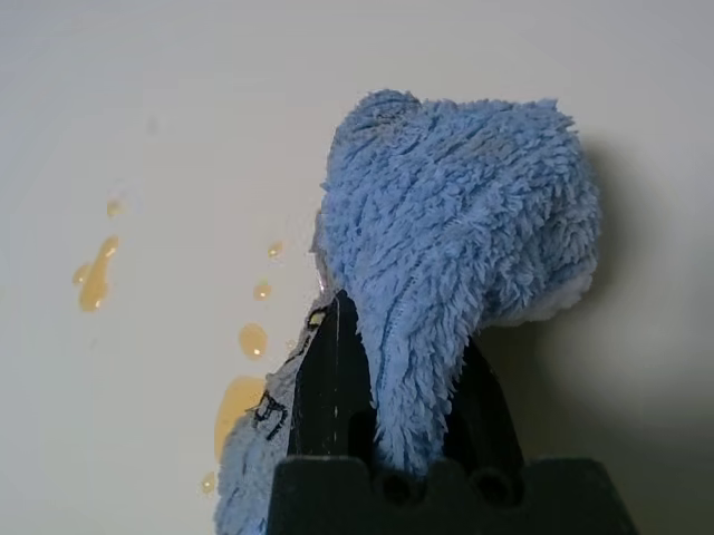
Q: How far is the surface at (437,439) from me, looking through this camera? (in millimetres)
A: 75
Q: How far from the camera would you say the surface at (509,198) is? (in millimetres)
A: 88
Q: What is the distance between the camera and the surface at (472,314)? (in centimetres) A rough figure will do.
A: 8
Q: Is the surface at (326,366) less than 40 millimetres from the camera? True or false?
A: False.
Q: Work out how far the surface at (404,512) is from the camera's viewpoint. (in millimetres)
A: 57
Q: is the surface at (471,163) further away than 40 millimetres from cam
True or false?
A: True.
